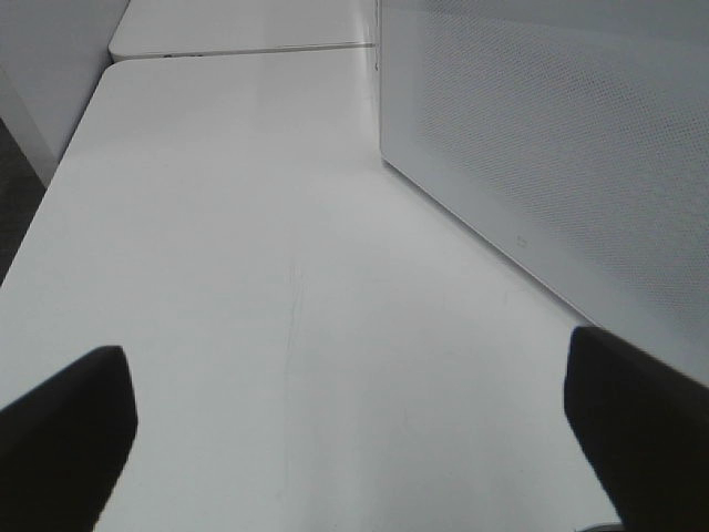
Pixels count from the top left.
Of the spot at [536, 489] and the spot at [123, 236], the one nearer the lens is the spot at [536, 489].
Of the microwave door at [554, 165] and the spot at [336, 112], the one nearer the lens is the microwave door at [554, 165].
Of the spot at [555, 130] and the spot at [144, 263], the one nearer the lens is the spot at [555, 130].
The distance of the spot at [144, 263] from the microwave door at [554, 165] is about 34.5 centimetres.
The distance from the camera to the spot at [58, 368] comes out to 41.7 centimetres.
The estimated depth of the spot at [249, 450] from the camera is 37.1 centimetres.
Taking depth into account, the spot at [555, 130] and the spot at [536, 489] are 22.6 centimetres apart.
